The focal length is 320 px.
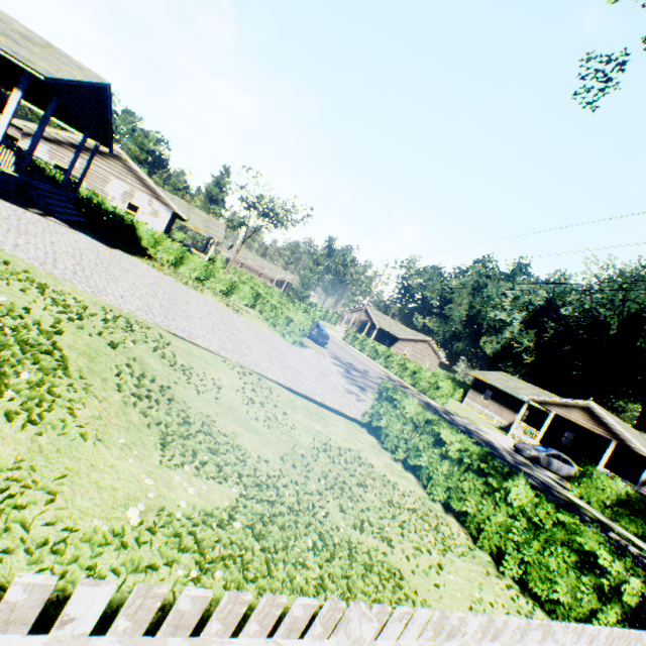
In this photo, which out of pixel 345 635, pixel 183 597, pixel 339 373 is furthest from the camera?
pixel 339 373

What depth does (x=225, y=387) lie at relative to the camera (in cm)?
770

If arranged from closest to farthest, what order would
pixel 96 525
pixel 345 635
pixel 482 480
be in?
pixel 345 635
pixel 96 525
pixel 482 480

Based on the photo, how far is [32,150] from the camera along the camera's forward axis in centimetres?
1291

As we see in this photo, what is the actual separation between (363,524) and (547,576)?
4.30 meters

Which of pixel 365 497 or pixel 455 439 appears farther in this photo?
pixel 455 439

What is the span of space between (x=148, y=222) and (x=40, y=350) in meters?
26.6

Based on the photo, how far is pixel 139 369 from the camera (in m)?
5.18

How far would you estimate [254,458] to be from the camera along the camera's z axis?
5.38 metres

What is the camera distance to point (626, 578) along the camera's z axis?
5391 mm

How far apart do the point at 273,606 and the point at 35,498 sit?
238 centimetres

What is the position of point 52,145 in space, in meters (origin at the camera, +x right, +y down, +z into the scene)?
(-19.37, -12.71, 23.17)

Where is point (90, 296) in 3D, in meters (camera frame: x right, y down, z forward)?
(-5.48, -0.63, 7.61)

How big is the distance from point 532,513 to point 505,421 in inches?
1490

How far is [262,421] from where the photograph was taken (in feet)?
23.2

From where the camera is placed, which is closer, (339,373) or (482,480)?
(482,480)

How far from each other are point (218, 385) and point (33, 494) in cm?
483

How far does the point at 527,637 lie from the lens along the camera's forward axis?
2.68 metres

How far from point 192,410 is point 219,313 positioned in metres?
11.0

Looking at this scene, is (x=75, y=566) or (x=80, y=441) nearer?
(x=75, y=566)

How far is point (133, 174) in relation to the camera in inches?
1000

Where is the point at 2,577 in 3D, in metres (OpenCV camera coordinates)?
(-2.07, 1.64, 2.08)

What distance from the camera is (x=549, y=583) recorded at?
19.9ft
